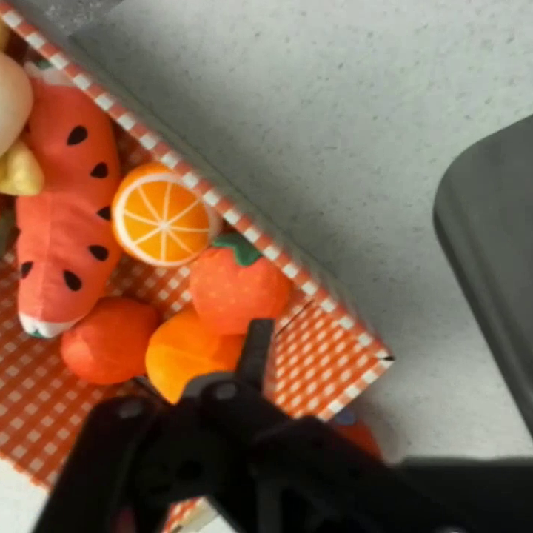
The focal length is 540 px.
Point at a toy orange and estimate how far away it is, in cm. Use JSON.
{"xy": [165, 220], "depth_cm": 27.4}
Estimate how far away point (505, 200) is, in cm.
29.3
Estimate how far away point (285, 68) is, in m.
0.289
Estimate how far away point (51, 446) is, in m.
0.286
